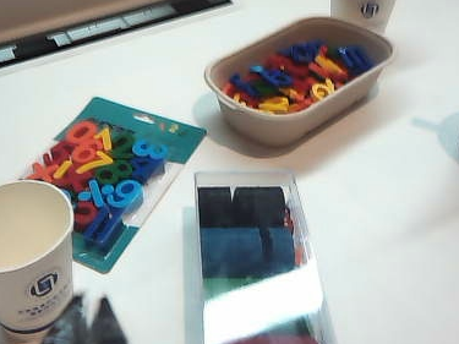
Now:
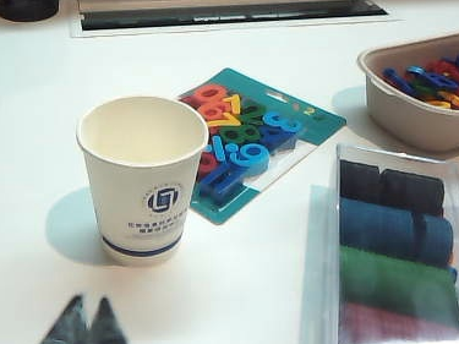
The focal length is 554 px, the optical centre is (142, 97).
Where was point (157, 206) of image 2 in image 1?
[40, 291]
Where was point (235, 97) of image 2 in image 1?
[105, 131]
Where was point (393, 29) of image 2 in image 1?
[236, 21]
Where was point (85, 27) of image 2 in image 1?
out of view
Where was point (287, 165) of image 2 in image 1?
[160, 192]
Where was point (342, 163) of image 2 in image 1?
[199, 192]
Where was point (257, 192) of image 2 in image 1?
[136, 229]
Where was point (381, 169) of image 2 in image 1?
[232, 190]
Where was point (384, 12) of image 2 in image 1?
[228, 1]
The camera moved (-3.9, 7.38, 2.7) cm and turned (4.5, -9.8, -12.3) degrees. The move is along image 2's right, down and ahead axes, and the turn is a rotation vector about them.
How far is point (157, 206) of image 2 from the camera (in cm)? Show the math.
Same point in image 1: (40, 291)
Lens distortion: small
Corrected for the turn = (40, 291) rotated by (-4.5, 9.8, 12.3) degrees = (90, 319)
Shift in y = 319 - 206 = 113 px
Pixels from centre = 319 - 97 = 222 px
Depth = (focal length · move down - pixels from centre · move ahead) / shift = (554 · 7.38 - 222 · 2.7) / 113 = (4088.52 - 599.4) / 113 = 3489.12 / 113 = 30.9 cm
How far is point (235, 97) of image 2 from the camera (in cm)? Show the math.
Same point in image 1: (105, 131)
Lens distortion: small
Corrected for the turn = (105, 131) rotated by (-4.5, 9.8, 12.3) degrees = (188, 176)
Shift in y = 176 - 97 = 79 px
Pixels from centre = 176 - 97 = 79 px
Depth = (focal length · move down - pixels from centre · move ahead) / shift = (554 · 7.38 - 79 · 2.7) / 79 = (4088.52 - 213.3) / 79 = 3875.22 / 79 = 49.1 cm
